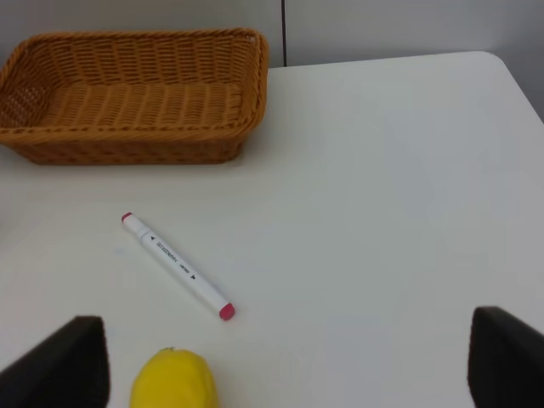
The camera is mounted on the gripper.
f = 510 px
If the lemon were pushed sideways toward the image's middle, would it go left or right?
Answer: right
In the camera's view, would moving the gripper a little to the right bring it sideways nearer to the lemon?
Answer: no
